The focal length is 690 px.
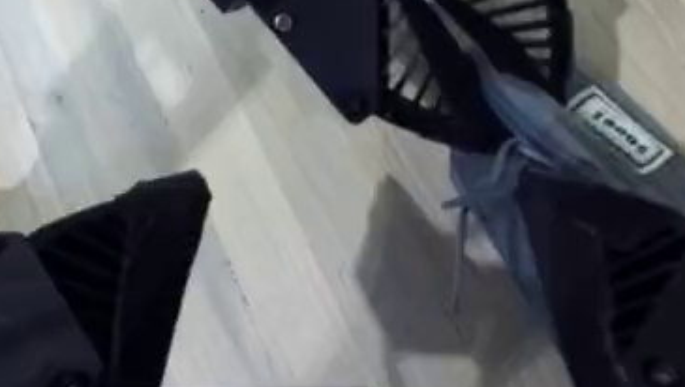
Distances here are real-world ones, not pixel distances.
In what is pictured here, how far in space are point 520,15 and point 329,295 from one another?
0.175m

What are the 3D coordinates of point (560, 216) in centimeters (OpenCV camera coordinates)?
(5.0, 0.5, 15.6)

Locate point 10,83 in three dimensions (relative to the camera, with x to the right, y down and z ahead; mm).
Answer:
(-209, -70, 433)

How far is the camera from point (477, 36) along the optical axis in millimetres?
213

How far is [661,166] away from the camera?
23.2 centimetres

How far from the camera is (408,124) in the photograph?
224 mm

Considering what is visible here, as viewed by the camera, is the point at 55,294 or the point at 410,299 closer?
the point at 55,294

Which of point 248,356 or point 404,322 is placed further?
point 248,356

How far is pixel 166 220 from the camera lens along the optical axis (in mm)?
168

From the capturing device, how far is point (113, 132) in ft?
1.298

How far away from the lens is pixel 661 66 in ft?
0.875

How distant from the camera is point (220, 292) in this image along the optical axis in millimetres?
365

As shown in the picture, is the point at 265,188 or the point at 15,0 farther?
the point at 15,0

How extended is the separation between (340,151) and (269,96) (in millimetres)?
50

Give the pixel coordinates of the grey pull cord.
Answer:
[462,232]

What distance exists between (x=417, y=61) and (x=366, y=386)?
17.2 cm

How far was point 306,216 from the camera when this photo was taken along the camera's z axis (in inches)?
13.40

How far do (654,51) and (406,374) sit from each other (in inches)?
6.94
